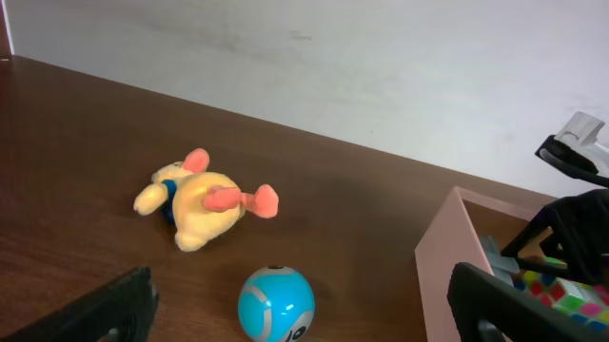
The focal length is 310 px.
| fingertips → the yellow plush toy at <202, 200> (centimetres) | 18.1 |
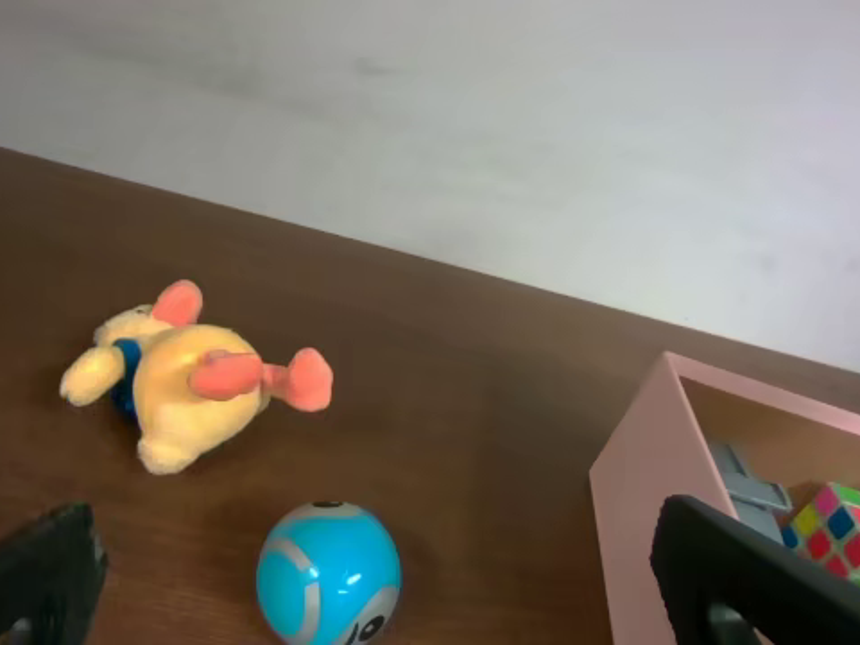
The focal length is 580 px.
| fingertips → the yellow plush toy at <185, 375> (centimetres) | 20.5 |
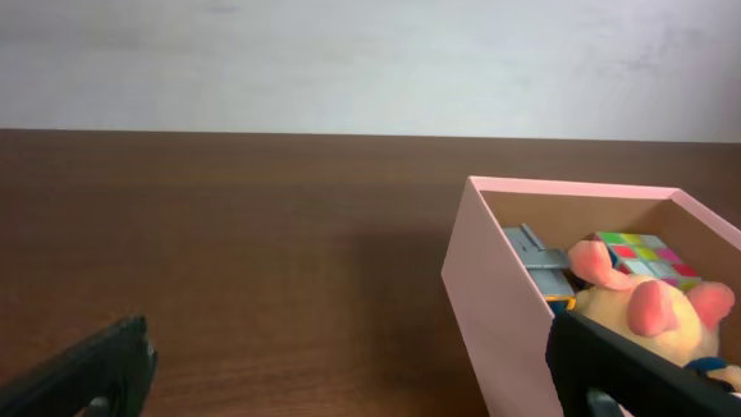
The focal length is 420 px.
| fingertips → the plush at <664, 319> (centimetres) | 21.7 |
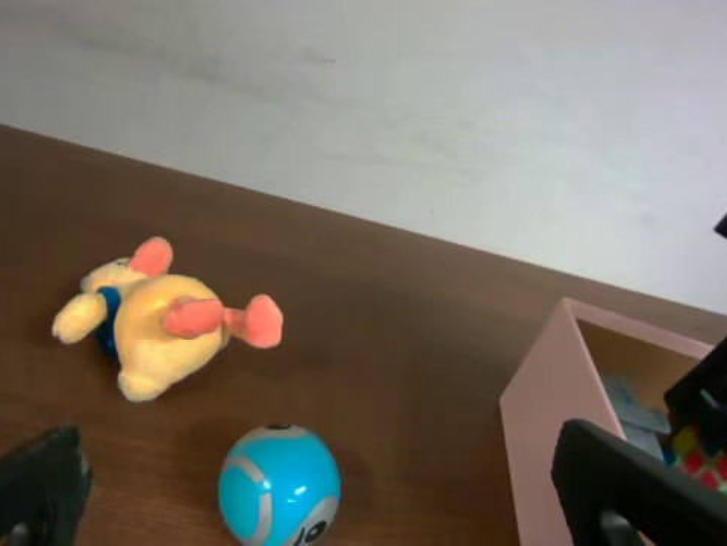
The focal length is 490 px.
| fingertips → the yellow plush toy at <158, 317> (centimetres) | 20.5 |
